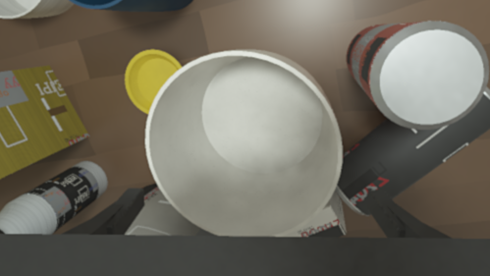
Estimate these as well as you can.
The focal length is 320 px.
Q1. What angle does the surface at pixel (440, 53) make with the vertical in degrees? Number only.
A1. 90

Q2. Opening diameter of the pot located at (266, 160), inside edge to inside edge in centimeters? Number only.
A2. 13.2

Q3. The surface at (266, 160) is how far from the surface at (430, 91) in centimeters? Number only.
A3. 18.8

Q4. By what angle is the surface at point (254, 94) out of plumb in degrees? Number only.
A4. 90

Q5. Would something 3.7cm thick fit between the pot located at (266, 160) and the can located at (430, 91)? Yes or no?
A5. No

